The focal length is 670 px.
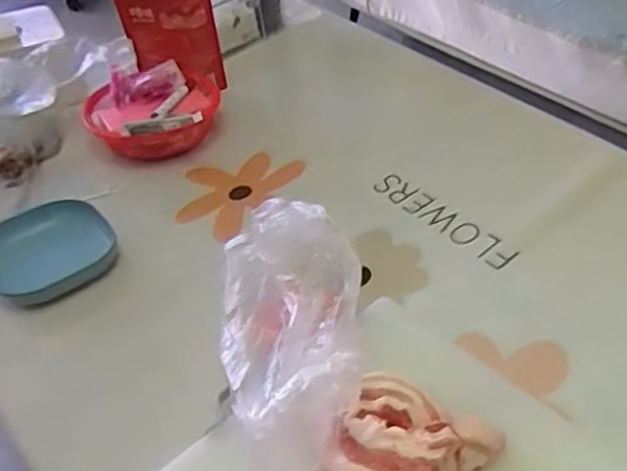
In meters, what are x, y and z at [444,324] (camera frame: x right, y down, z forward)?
(0.133, 0.090, 0.665)

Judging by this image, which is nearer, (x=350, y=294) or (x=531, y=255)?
(x=350, y=294)

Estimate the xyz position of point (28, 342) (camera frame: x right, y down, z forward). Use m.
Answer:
(-0.293, 0.114, 0.756)

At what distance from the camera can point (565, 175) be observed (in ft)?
2.703

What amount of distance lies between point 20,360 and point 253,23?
68.2cm

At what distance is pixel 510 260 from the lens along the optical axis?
733mm

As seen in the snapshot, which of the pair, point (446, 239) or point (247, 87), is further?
point (247, 87)

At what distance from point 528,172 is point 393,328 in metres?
0.328

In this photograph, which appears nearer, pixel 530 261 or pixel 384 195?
pixel 530 261

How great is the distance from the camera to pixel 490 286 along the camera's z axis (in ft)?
2.335

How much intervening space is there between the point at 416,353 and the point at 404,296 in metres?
0.102

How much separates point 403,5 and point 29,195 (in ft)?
3.714

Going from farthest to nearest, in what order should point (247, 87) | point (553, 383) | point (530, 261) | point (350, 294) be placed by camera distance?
point (247, 87) → point (530, 261) → point (553, 383) → point (350, 294)

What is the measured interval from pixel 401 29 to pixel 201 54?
918 millimetres

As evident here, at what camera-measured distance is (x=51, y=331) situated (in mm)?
760

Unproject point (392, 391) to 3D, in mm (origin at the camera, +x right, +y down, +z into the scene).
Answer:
(64, 127, 537)

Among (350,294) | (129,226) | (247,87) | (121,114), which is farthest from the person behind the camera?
(247,87)

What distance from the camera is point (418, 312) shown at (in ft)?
2.241

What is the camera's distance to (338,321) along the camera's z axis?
0.517 metres

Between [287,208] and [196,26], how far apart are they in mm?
503

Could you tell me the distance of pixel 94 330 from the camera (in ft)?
2.462

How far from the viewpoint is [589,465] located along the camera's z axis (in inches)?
21.49

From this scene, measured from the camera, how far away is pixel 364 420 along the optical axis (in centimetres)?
51.9
